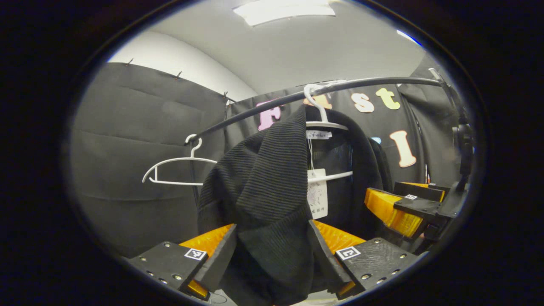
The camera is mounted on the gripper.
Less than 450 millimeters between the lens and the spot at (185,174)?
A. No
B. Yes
A
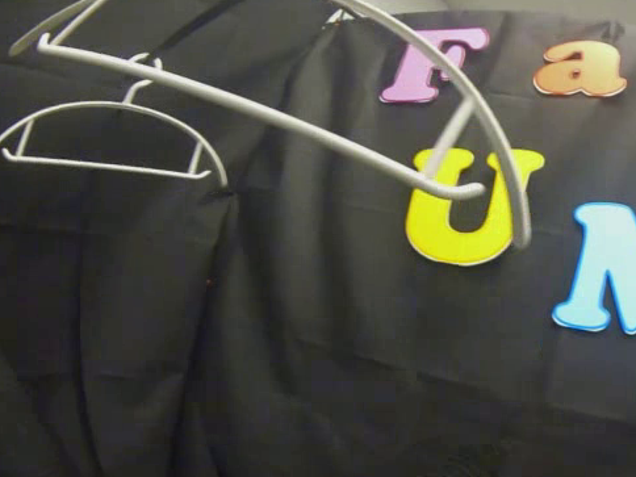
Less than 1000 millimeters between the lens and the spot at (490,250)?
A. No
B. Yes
B
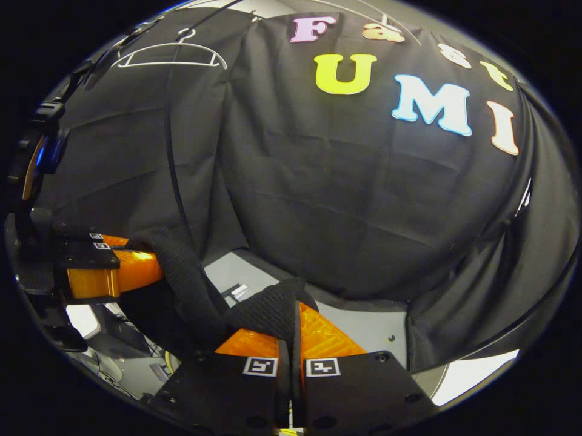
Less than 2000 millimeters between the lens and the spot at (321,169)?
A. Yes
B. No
A
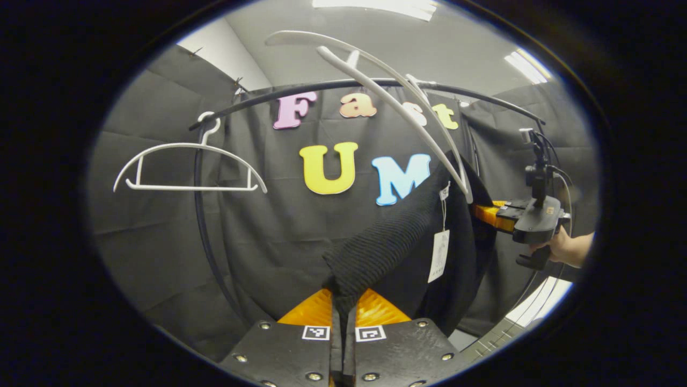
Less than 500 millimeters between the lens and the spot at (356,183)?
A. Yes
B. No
B
